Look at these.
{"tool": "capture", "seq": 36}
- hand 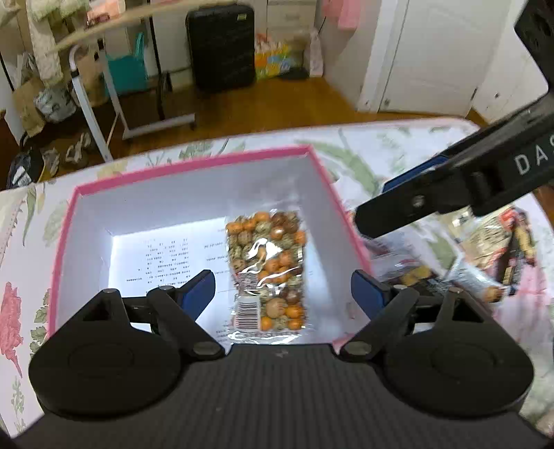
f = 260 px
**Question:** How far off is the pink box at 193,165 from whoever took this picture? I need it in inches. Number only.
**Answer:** 10.6

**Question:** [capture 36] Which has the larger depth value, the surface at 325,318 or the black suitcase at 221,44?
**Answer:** black suitcase at 221,44

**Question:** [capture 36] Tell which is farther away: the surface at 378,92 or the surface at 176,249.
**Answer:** surface at 378,92

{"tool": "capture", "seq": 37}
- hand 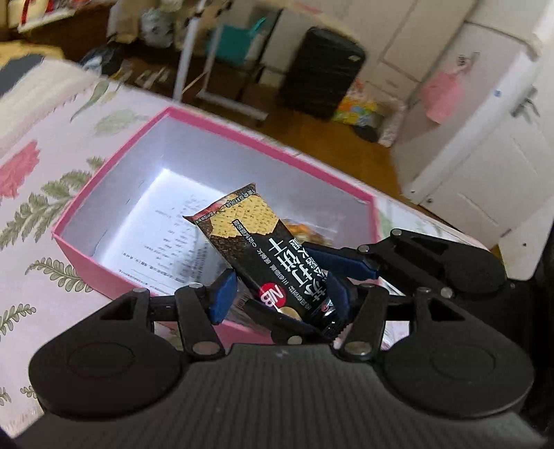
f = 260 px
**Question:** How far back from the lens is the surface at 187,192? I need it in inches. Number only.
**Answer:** 13.4

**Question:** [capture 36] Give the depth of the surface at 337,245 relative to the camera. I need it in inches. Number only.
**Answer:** 10.0

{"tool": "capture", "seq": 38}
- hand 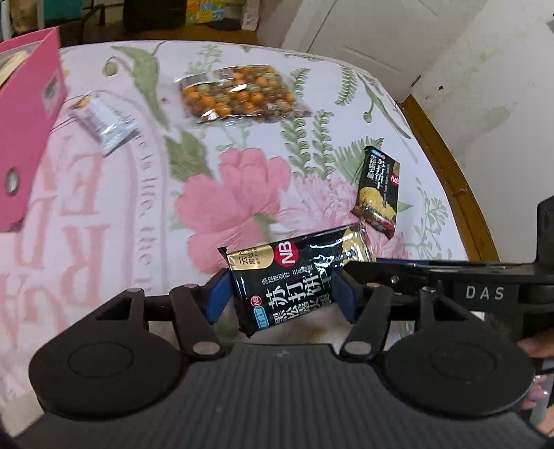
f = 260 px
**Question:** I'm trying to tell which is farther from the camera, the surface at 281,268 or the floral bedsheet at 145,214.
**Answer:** floral bedsheet at 145,214

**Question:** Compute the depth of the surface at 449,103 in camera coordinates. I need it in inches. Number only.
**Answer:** 49.1

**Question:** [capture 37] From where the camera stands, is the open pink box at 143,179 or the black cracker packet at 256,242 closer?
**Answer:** black cracker packet

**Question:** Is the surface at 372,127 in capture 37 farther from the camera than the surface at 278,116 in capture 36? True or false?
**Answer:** True.

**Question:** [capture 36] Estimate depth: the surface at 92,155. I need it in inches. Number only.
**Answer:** 41.0

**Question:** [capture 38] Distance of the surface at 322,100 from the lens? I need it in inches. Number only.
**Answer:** 15.0

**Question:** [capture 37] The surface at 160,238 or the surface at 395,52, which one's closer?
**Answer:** surface at 160,238

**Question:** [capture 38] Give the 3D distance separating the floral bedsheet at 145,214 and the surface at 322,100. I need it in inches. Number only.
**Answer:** 12.4

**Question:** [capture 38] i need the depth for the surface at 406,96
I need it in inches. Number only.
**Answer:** 60.6

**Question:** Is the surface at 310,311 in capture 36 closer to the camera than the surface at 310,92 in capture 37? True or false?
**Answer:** True.

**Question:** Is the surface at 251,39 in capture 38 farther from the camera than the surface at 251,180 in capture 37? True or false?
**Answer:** True.

